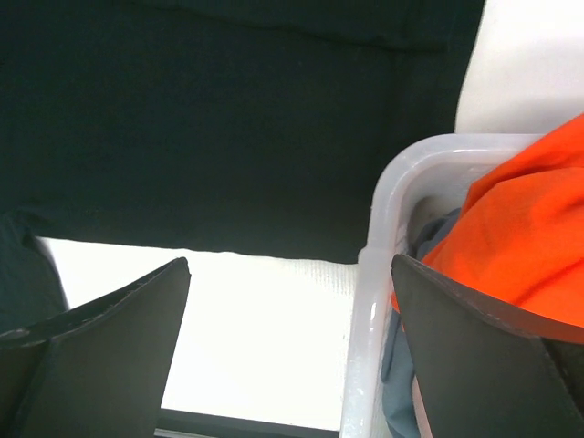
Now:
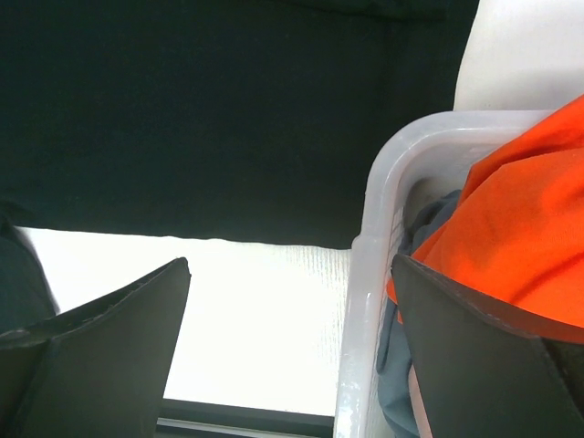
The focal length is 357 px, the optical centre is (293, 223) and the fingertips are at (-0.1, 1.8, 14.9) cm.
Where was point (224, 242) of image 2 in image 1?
[235, 255]
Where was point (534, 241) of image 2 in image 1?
[527, 251]
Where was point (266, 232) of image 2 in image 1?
[275, 244]
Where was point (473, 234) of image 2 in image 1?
[471, 246]
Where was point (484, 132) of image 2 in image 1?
[482, 153]
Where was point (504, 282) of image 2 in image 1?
[499, 290]
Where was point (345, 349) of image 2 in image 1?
[351, 356]
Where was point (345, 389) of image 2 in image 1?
[350, 395]
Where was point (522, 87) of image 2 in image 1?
[519, 113]
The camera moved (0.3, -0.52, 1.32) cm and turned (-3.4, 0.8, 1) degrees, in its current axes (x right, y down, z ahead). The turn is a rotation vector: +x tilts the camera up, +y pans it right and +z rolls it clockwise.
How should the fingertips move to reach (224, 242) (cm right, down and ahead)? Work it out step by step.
Same point in image 1: (235, 255)
Lens distortion: small
Without the rotation = (235, 255) rotated by (3.4, -0.8, -1) degrees = (230, 235)
Parallax in y = 235 - 242 = -7 px, too small to triangulate
Depth ≈ 30.0 cm
Right of the camera = (x - centre x) * depth / focal length = (224 - 293) * 30.0 / 357 = -5.8 cm
Down from the camera = (y - centre y) * depth / focal length = (242 - 223) * 30.0 / 357 = 1.6 cm
Offset = (right, down, depth) - fingertips = (-5.8, 1.6, 30.0) - (-0.1, 1.8, 14.9) = (-5.7, -0.2, 15.1) cm
Would the fingertips close on that exact spot? no
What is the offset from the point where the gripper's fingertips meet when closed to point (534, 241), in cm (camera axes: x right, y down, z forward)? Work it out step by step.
Same point in image 1: (527, 251)
Lens distortion: small
Without the rotation = (527, 251) rotated by (3.4, -0.8, -1) degrees = (520, 226)
Parallax in y = 226 - 241 = -15 px
Pixels from centre = 226 - 223 = 3 px
Depth = (focal length * move down - pixels from centre * move ahead) / parallax = (357 * (-0.52) - 3 * 1.32) / (-15) = (-185.64 - 3.96) / (-15) = -189.6 / (-15) = 12.6 cm
Right of the camera = (x - centre x) * depth / focal length = (534 - 293) * 12.6 / 357 = 8.5 cm
Down from the camera = (y - centre y) * depth / focal length = (241 - 223) * 12.6 / 357 = 0.6 cm
Offset = (right, down, depth) - fingertips = (8.5, 0.6, 12.6) - (-0.1, 1.8, 14.9) = (8.6, -1.2, -2.3) cm
Would the fingertips close on that exact spot? no
